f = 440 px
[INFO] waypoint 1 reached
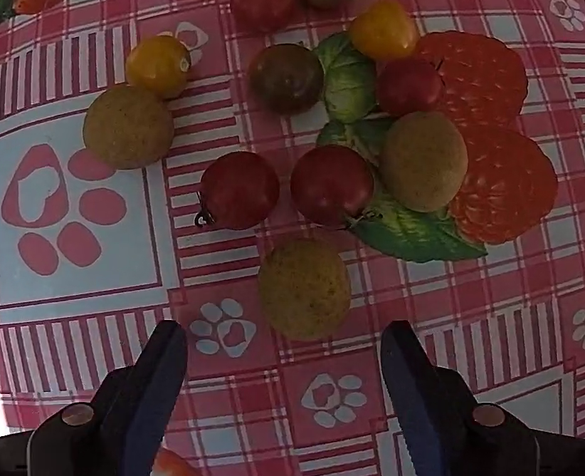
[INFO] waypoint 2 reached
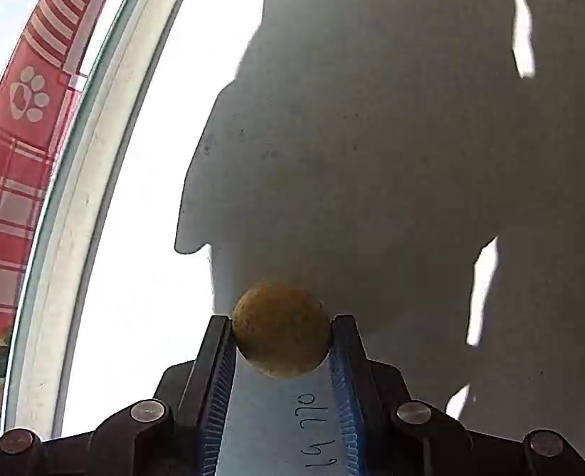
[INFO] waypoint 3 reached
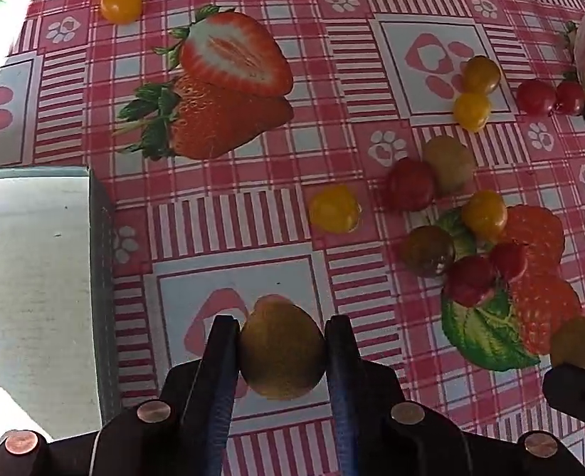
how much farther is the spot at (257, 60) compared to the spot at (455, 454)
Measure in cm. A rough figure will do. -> 14cm more distance.
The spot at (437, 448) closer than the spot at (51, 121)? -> Yep
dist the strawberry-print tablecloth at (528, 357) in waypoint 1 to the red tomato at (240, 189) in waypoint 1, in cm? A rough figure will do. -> roughly 11cm
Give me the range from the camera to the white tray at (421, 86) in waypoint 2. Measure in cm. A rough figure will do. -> Somewhere near 15cm.
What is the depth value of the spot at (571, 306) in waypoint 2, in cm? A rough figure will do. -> Around 14cm.
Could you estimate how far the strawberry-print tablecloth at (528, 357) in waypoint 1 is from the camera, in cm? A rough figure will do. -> It's 13cm away.
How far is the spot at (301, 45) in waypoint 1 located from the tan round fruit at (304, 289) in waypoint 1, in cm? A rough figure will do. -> 7cm
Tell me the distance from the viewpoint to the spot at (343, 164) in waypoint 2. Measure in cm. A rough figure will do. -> It's roughly 15cm from the lens.
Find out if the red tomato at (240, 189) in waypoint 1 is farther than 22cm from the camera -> Nope
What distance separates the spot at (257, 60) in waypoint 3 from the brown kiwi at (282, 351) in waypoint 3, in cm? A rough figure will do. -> Just about 15cm.
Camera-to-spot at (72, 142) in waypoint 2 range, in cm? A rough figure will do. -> Somewhere near 11cm.
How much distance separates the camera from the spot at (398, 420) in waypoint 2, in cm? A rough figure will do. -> I'd estimate 8cm.
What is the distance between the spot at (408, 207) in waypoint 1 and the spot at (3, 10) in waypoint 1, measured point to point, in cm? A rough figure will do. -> 17cm
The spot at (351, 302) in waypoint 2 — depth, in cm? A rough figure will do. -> Somewhere near 14cm.
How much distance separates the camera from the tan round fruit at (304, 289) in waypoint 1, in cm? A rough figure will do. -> 12cm, roughly.
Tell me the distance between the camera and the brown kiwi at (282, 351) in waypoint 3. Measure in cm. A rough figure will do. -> Around 11cm.
